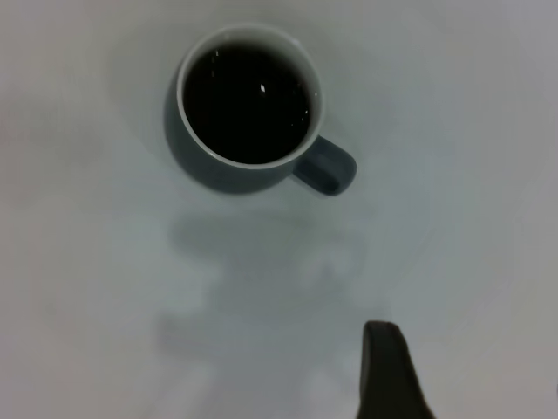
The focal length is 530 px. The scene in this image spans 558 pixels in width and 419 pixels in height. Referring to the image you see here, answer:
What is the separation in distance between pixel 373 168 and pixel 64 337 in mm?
246

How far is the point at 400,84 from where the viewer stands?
414mm

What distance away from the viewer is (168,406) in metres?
0.353

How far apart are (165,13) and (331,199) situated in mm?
178

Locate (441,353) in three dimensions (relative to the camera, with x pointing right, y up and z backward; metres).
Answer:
(0.126, -0.105, -0.402)

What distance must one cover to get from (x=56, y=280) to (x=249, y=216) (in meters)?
0.134

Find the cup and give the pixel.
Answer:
[218,170]

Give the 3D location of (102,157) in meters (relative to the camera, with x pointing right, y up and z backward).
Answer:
(-0.116, 0.038, -0.359)

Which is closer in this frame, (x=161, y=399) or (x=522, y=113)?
(x=161, y=399)

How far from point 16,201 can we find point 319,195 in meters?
0.205

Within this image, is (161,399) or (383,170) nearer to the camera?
(161,399)

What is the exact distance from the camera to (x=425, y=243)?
40.6 cm

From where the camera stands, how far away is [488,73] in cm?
43.3

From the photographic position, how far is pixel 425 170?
16.22 inches

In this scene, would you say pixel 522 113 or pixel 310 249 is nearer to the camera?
pixel 310 249

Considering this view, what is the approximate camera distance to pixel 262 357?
37.1 centimetres

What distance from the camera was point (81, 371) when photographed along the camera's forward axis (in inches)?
13.47

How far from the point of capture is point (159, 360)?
1.162 feet
